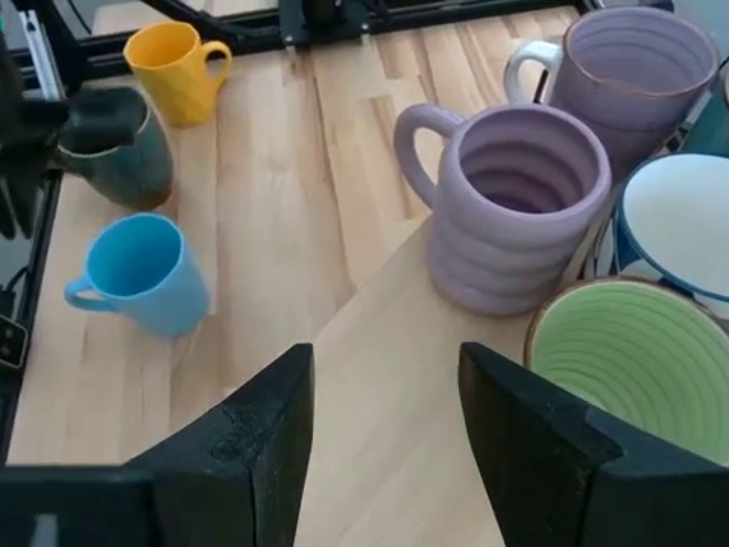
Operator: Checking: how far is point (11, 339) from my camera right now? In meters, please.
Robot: 0.458 meters
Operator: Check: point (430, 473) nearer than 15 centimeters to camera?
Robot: nope
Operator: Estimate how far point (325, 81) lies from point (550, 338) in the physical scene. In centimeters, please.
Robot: 54.5 centimeters
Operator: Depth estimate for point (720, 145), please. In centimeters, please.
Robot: 26.2 centimeters
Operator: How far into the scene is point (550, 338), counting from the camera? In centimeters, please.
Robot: 23.1 centimeters
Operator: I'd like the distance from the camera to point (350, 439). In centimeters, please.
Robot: 29.0 centimeters
